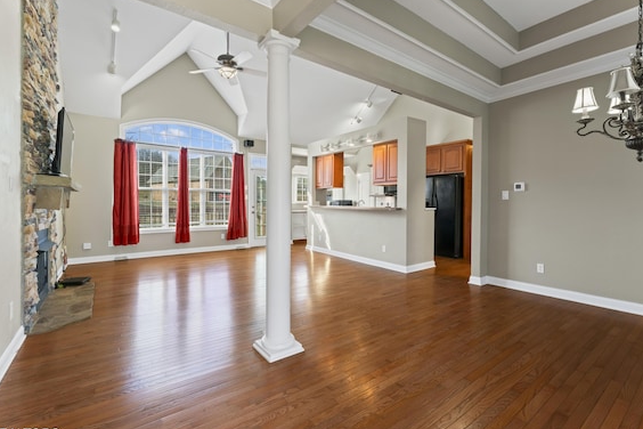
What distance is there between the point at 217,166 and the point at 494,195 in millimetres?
6011

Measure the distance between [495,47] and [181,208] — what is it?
639 centimetres

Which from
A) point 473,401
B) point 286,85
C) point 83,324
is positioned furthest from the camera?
point 83,324

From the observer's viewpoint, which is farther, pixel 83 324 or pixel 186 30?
pixel 186 30

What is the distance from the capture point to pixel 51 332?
8.95ft

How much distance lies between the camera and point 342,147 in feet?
21.0

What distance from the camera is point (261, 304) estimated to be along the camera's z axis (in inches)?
141

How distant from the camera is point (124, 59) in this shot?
16.6 ft

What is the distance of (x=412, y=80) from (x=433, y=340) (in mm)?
2693

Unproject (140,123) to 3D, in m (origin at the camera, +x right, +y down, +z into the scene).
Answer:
(-3.78, -1.89, 6.34)

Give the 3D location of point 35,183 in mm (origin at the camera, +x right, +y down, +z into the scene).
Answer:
(-2666, -293, 2830)

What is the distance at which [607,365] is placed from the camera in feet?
7.38

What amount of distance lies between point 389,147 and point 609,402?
4.47 metres

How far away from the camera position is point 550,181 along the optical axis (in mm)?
3872

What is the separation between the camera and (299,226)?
29.9 feet

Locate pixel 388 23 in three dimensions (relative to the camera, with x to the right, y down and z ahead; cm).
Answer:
(60, -173, 274)

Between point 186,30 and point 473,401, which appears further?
point 186,30

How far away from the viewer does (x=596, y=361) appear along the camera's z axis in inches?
91.1

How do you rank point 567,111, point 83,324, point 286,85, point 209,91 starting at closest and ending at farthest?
point 286,85 → point 83,324 → point 567,111 → point 209,91

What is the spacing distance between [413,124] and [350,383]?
14.5ft

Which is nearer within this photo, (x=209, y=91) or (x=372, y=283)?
(x=372, y=283)

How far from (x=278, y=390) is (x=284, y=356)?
1.33 feet

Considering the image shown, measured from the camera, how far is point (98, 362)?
2.25 metres
